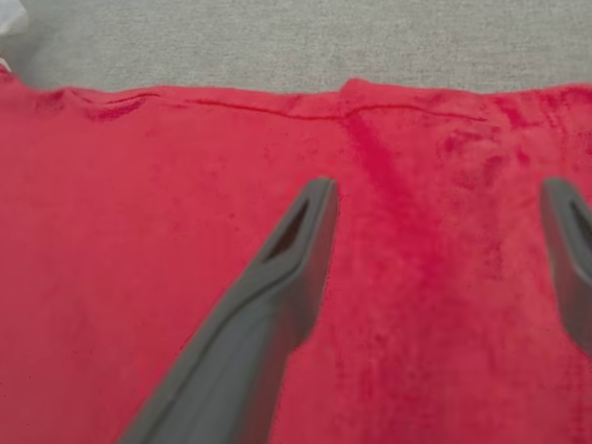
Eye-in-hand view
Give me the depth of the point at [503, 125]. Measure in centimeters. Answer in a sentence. The point at [503, 125] sits 17.6 cm from the camera.
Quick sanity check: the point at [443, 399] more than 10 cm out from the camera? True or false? true
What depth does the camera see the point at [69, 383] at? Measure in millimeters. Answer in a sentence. The range from the camera to the point at [69, 383] is 183 mm.
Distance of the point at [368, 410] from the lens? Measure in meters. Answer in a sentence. Relative to the camera, the point at [368, 410] sits at a depth of 0.148 m.
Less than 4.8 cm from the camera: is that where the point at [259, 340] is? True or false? false
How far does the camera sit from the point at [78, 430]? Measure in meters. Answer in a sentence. In this image, the depth of the point at [78, 430] is roughly 0.173 m.
